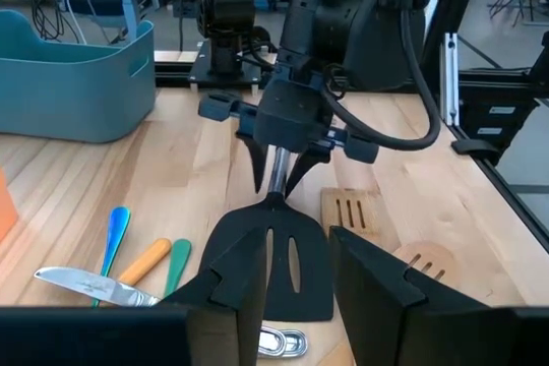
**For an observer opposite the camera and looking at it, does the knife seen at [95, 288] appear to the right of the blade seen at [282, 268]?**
yes

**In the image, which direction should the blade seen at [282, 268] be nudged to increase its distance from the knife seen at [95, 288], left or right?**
right

